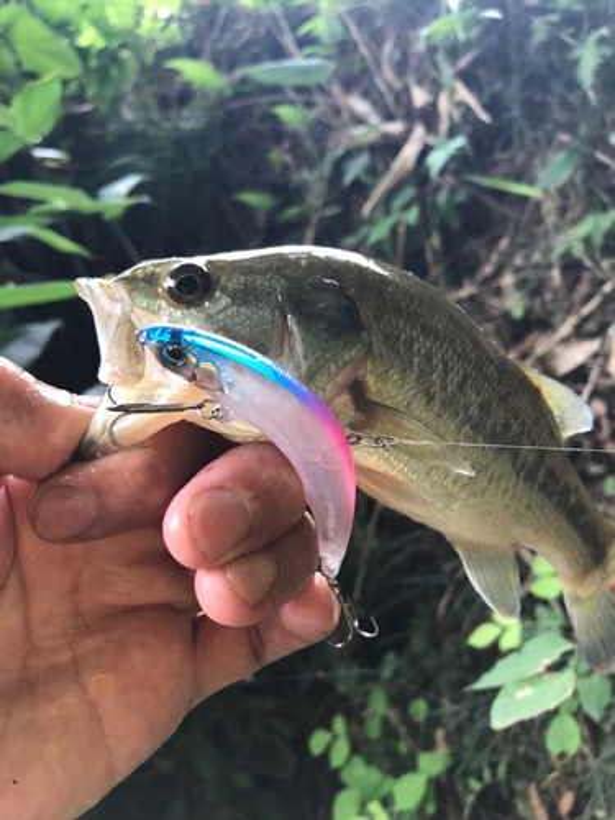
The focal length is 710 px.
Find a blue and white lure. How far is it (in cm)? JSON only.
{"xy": [276, 420], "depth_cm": 12.6}
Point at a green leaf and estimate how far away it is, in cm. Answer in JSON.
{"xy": [525, 660], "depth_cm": 28.9}
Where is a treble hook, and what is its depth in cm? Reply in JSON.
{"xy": [154, 410], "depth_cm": 13.2}
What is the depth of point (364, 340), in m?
0.16
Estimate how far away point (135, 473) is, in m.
0.16
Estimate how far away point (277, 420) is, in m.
0.13
